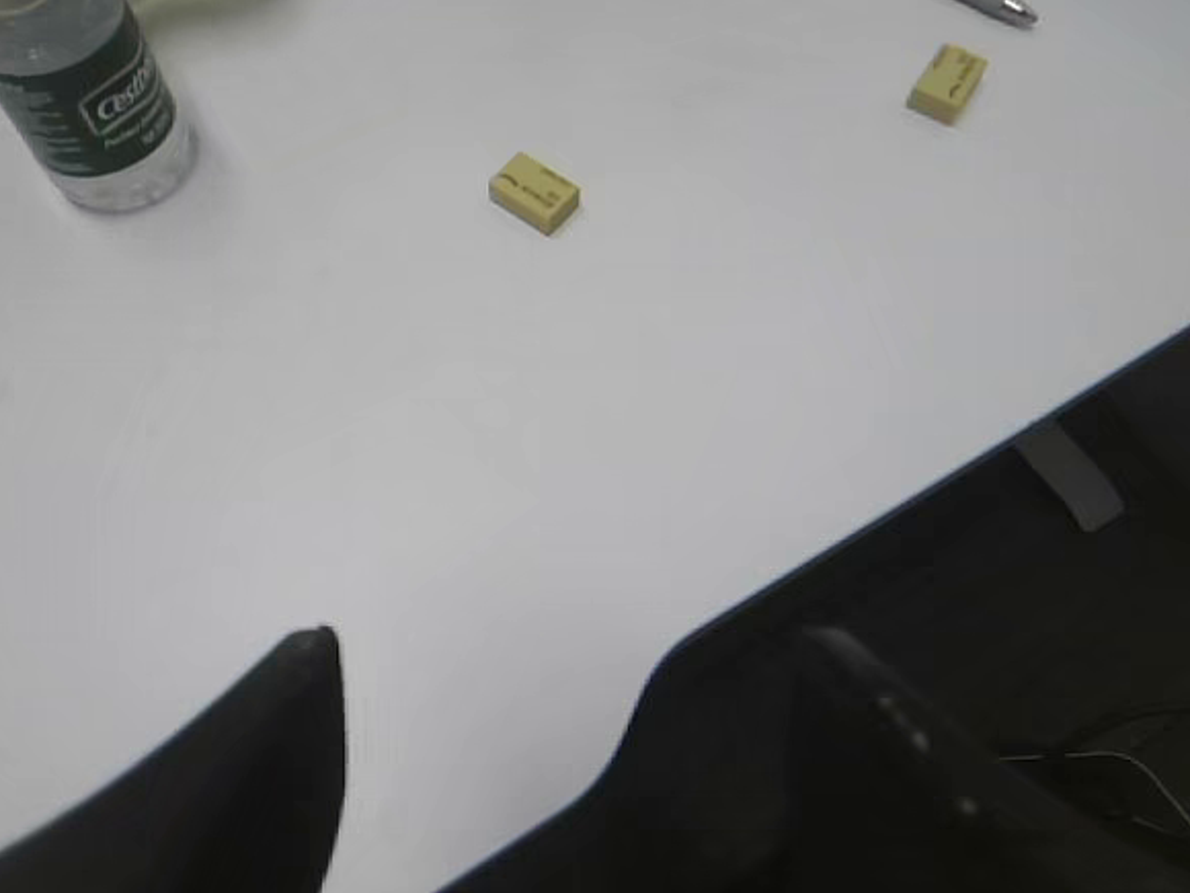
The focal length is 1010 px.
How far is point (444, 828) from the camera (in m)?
0.304
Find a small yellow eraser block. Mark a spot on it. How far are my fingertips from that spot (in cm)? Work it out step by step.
Where the fingertips would meet: at (563, 730), depth ≈ 12.0 cm
Small yellow eraser block: at (528, 189), depth ≈ 40.1 cm
Ahead = object depth − fingertip depth = 40.1 − 12.0 = 28.1 cm
Right of the fingertips ≈ -0.7 cm
Down from the fingertips ≈ -13.2 cm
Total distance = √(ahead² + right² + down²) = √(28.1² + (-0.7)² + (-13.2)²) = 31.1 cm
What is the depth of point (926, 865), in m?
0.080
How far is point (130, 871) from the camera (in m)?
0.071
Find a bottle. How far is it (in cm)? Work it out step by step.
Position in the image: (54, 42)
Edge pixels: (5, 110), (135, 23)
Size in the image = √((135 − 5)² + (110 − 23)²) = 156 px
Real size ≈ 5.5 cm
Distance = focal length × real size / size in the image = 1010 × 5.5 / 156 = 35.6 cm
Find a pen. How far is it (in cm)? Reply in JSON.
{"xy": [1002, 7], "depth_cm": 45.1}
